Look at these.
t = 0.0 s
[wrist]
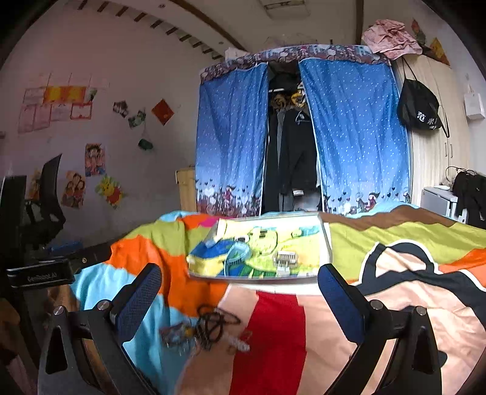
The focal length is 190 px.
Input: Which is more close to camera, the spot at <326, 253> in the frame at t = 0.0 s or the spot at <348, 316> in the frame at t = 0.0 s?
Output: I'd say the spot at <348, 316> in the frame at t = 0.0 s.
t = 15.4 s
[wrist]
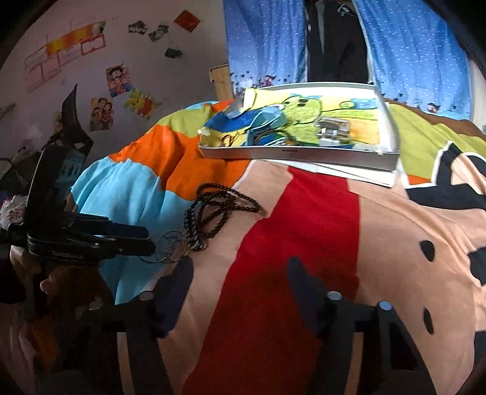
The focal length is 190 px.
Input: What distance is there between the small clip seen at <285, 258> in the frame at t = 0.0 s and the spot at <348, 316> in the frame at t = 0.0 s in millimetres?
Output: They're about 372 mm apart.
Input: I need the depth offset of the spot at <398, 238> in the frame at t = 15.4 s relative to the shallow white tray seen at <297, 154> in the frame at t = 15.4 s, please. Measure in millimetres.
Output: Close to -116 mm.
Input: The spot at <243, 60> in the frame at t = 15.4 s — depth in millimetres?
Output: 1016 mm from the camera.
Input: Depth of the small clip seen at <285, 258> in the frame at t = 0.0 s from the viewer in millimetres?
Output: Its depth is about 427 mm.
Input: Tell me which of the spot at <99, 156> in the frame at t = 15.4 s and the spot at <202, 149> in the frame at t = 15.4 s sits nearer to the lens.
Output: Closer: the spot at <202, 149> in the frame at t = 15.4 s
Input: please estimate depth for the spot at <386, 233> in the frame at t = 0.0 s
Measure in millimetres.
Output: Close to 439 mm.
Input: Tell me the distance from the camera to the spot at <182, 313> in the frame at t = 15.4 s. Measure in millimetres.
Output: Roughly 146 mm from the viewpoint.
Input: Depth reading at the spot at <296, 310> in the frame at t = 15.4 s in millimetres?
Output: It's roughly 129 mm from the lens.
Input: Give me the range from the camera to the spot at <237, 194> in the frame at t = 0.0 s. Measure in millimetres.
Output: Roughly 1430 mm.
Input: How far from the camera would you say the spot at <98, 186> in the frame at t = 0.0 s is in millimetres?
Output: Approximately 1658 mm.
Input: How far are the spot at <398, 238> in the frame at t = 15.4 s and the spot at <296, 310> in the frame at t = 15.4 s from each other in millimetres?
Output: roughly 136 mm
